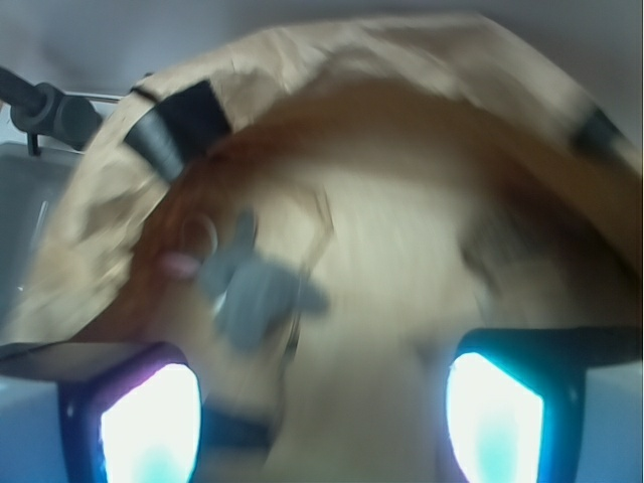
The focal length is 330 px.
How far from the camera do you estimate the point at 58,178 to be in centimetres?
28.5

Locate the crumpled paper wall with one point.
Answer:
[301,50]

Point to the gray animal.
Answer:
(255, 295)
